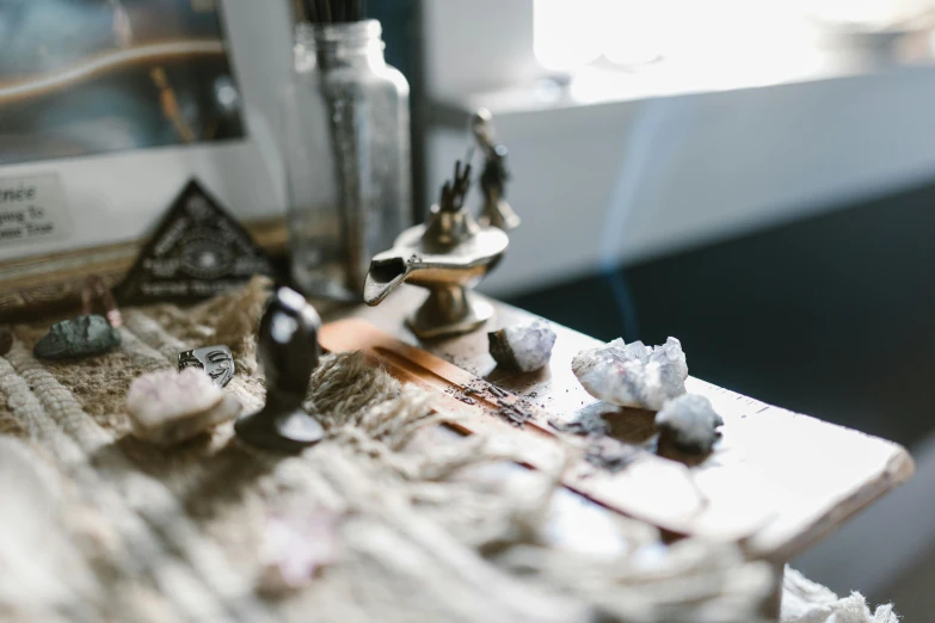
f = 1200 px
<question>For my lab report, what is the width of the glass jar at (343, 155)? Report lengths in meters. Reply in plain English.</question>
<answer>The real-world width of the glass jar at (343, 155) is close to 0.072 m.</answer>
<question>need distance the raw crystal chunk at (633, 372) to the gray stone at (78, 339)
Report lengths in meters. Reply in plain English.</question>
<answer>Between the raw crystal chunk at (633, 372) and the gray stone at (78, 339), the distance is 0.278 m.</answer>
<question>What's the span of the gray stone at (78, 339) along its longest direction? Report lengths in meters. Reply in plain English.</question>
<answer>The physical length of the gray stone at (78, 339) comes to roughly 0.043 m.</answer>
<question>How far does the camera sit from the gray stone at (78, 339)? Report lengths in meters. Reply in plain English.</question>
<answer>The estimated depth of the gray stone at (78, 339) from the camera is 0.606 m.</answer>
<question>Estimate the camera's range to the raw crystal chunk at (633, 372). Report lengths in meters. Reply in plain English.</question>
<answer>The raw crystal chunk at (633, 372) appears at a camera distance of 0.556 m.</answer>
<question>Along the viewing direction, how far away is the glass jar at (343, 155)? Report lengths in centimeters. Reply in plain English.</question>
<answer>The glass jar at (343, 155) is at a depth of 69.9 cm.</answer>
